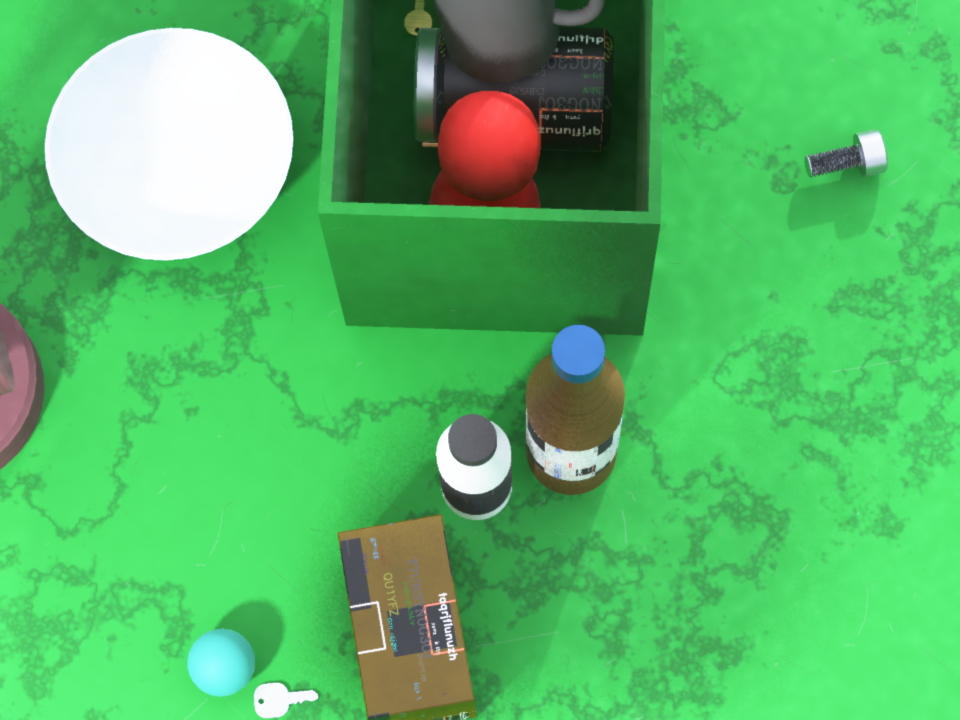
[request] What's the z-distance of the bowl from the camera? Use metres. A rough figure will do.
[reply] The bowl sits about 1.6 m away.
